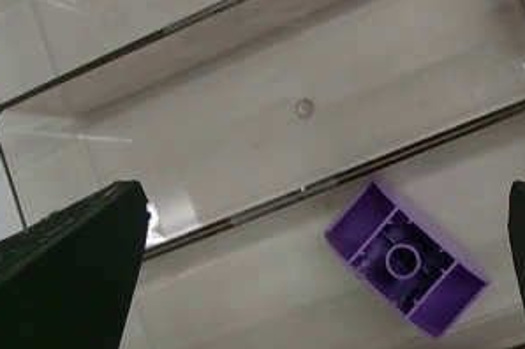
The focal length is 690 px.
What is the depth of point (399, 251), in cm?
27.4
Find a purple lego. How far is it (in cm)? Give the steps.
Location: (427, 279)
Opposite edges: (348, 208), (464, 311)
Span in pixels = √((464 − 348)² + (311 − 208)²) = 155 px
Physical span ≈ 6.2 cm
Depth = focal length × physical span / span in pixels = 690 × 6.2 / 155 = 27.6 cm
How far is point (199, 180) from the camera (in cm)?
32.7
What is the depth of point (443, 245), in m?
0.258
